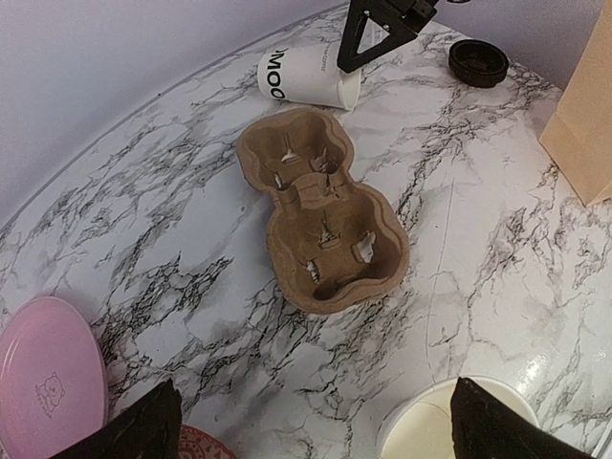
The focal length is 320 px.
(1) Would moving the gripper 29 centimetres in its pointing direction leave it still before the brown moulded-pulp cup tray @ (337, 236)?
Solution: no
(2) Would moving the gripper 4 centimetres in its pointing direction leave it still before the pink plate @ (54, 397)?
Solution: yes
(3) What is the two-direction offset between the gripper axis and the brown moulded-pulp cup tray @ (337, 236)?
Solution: right: 0.021 metres, then down: 0.036 metres
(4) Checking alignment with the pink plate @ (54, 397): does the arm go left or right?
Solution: left
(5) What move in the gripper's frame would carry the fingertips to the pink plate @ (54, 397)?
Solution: left: 0.268 metres, then down: 0.161 metres, then forward: 0.078 metres
